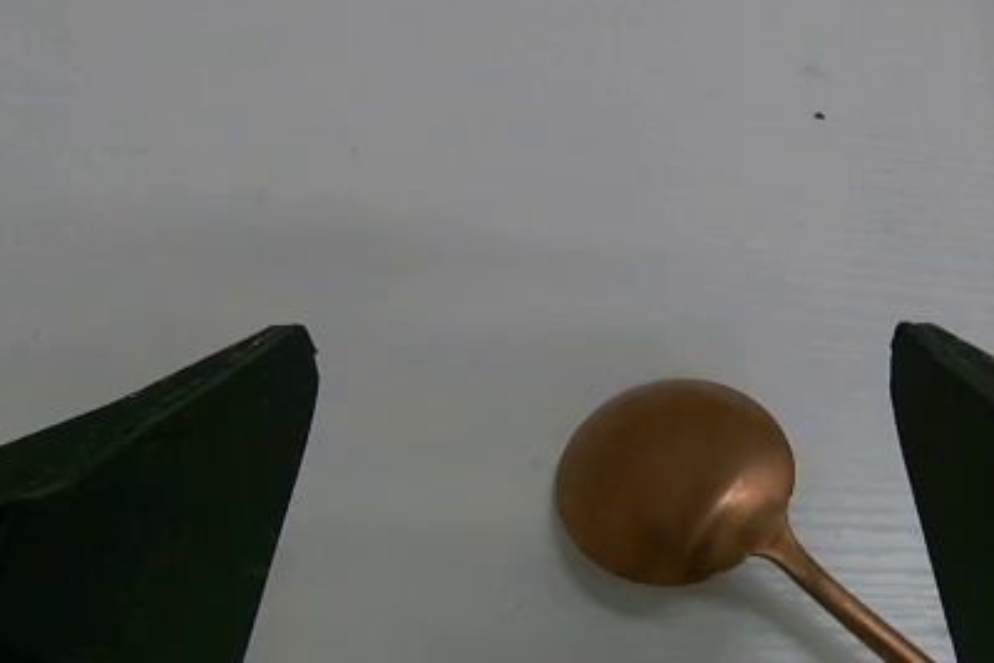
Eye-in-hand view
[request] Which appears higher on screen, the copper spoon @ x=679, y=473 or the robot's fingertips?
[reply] The robot's fingertips.
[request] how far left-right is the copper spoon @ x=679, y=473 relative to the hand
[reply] 0.6 in to the right.
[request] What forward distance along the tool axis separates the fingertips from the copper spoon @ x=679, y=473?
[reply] 0.3 in.
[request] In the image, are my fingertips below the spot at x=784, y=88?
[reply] Yes.
